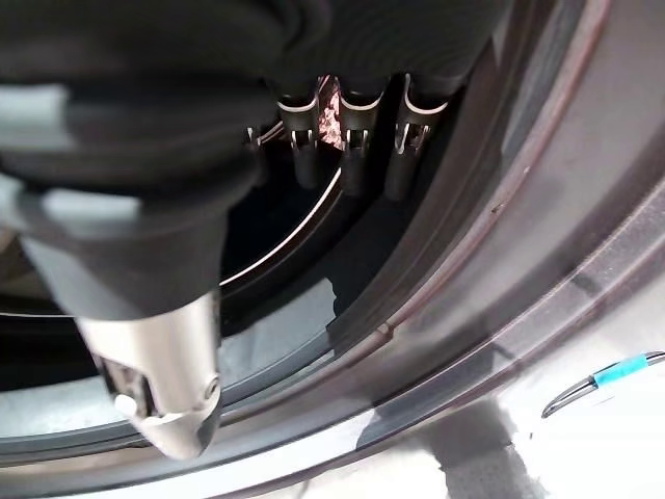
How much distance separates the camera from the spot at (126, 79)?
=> The depth is 0.042 m.
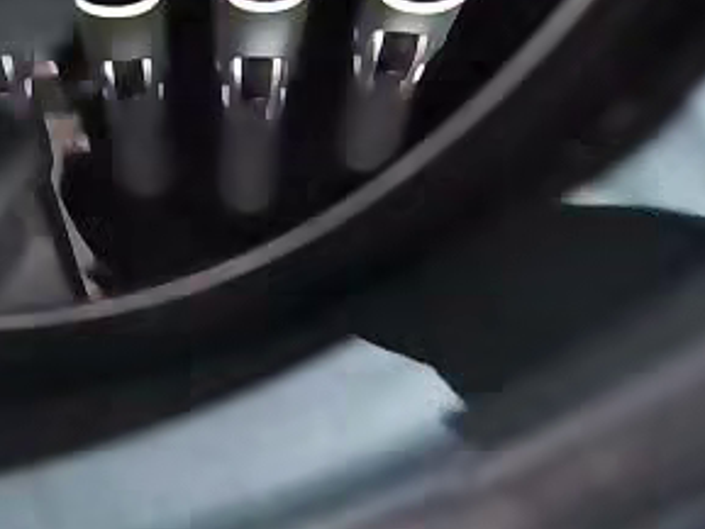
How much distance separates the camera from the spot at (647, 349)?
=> The depth is 0.130 m.
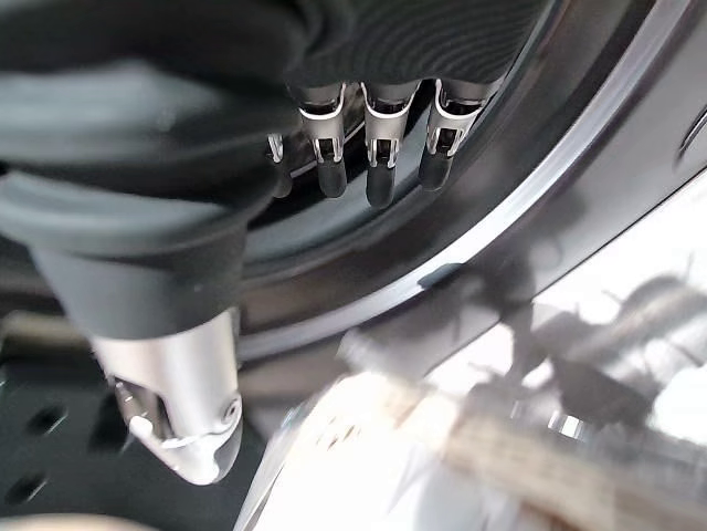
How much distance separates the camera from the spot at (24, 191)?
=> The depth is 0.051 m.
